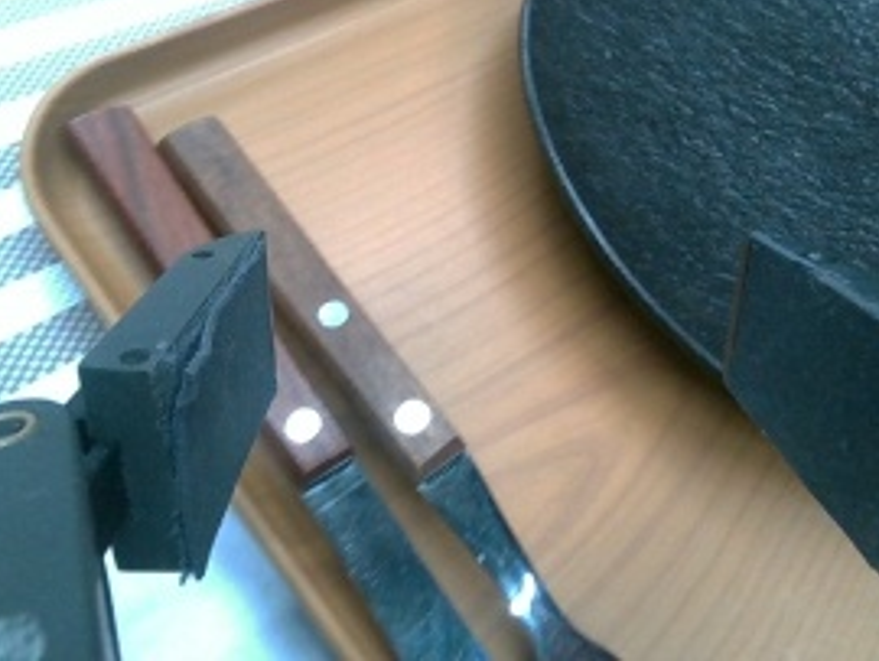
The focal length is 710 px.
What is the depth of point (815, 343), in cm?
8.5
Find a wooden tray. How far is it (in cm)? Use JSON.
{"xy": [356, 73], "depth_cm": 19.9}
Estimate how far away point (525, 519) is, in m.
0.152
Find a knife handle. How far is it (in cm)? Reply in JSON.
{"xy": [236, 196], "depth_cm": 15.8}
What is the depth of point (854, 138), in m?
0.228
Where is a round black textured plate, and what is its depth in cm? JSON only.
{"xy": [773, 89], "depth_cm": 22.8}
